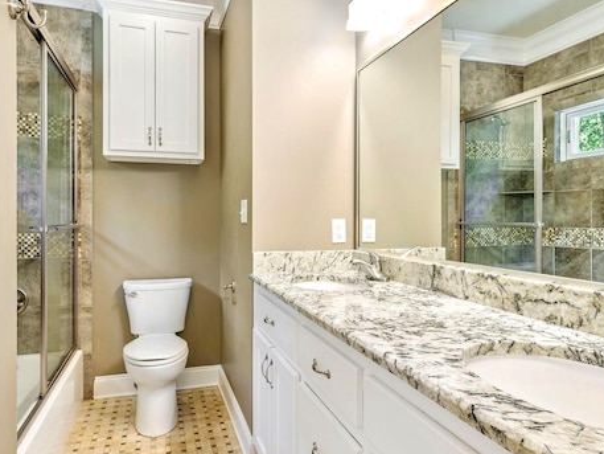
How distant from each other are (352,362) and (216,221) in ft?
6.63

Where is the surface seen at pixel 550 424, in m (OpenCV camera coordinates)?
(0.31, 0.25, 0.52)

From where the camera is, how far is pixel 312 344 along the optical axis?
1.18 m

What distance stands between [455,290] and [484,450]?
87 cm

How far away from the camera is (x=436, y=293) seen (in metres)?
1.46

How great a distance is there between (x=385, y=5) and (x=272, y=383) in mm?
1672

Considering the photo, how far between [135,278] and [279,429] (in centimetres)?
159

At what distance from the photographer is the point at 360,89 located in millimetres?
1992

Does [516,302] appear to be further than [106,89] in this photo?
No

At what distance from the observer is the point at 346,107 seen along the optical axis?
203 centimetres

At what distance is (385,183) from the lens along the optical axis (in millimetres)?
1889

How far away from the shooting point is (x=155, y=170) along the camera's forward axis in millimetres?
2645

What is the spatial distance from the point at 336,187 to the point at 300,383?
1032mm

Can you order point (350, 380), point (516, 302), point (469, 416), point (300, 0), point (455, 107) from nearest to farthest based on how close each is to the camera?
point (469, 416) < point (350, 380) < point (516, 302) < point (455, 107) < point (300, 0)

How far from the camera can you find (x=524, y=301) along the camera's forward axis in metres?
1.13

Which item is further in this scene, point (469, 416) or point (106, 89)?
point (106, 89)

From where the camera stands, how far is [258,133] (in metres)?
1.85

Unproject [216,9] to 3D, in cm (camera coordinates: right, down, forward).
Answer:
(-59, -149, 264)

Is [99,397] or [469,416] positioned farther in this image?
[99,397]

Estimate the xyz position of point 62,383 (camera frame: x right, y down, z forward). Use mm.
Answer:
(-1278, 830, 2052)

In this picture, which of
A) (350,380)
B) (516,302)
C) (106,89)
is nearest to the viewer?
(350,380)

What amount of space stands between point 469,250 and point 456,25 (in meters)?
0.79

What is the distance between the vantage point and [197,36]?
249 cm
